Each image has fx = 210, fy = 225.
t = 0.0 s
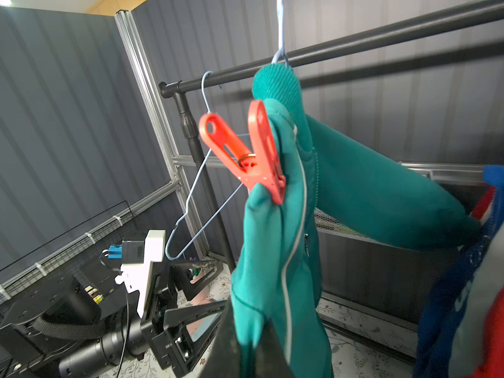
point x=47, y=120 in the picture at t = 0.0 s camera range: 540 millimeters
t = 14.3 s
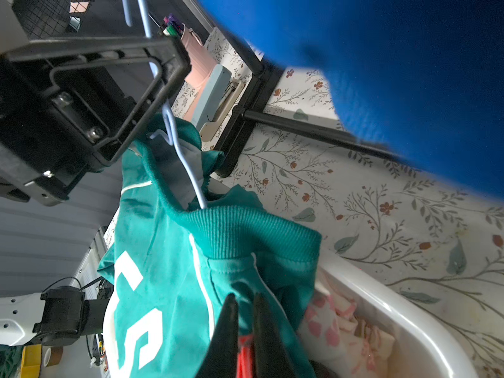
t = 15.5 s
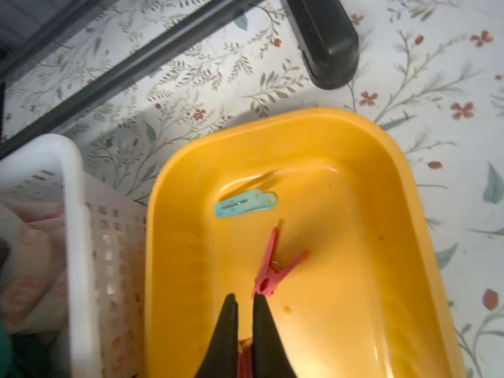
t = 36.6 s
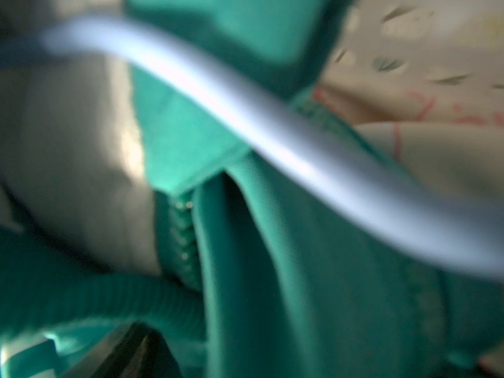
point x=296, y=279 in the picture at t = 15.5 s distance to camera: 175 millimeters
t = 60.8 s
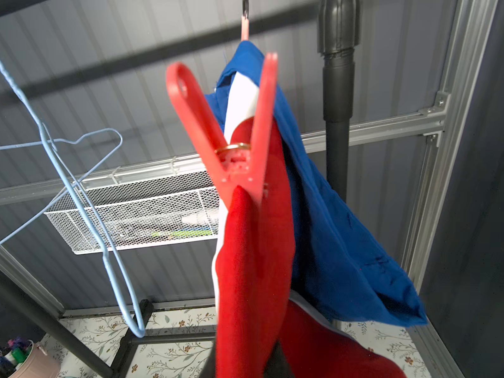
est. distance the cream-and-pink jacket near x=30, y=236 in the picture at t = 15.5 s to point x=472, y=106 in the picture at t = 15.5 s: 334 millimeters
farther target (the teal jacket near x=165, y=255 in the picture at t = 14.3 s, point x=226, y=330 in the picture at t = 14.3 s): the teal jacket near x=165, y=255 in the picture at t = 14.3 s
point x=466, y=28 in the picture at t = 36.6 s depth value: 83 millimeters
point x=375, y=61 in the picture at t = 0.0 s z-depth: 418 millimeters
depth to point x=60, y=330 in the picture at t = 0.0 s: 218 millimeters
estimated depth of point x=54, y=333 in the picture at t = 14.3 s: 375 millimeters
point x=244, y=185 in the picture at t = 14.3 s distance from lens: 378 millimeters
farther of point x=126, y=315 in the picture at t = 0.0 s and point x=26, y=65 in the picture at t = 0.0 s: point x=26, y=65 in the picture at t = 0.0 s
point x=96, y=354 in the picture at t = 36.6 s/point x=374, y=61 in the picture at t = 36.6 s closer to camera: point x=96, y=354 in the picture at t = 36.6 s
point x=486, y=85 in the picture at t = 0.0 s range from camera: 361 millimeters
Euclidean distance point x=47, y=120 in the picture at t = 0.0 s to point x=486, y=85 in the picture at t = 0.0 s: 945 millimeters
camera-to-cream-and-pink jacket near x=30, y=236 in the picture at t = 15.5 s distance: 151 millimeters
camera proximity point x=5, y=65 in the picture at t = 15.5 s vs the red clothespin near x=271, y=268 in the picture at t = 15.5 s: the red clothespin near x=271, y=268 in the picture at t = 15.5 s
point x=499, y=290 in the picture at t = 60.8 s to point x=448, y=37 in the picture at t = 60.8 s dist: 399 millimeters
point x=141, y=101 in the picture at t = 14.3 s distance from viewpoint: 122 millimeters
